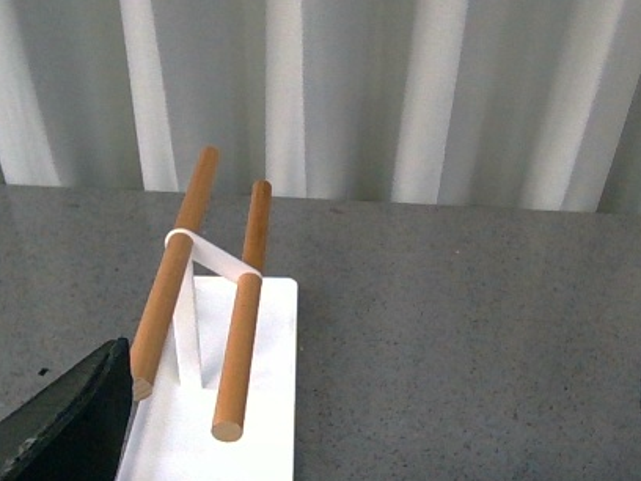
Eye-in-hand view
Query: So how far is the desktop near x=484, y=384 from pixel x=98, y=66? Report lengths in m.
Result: 0.498 metres
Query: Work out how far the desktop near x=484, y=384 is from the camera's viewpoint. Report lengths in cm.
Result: 47.2 centimetres
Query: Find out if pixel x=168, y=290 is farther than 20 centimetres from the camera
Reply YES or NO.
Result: YES
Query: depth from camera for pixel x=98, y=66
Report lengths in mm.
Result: 659 millimetres
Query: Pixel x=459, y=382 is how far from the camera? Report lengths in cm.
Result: 47.2 centimetres
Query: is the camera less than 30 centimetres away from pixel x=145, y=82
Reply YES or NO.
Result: NO
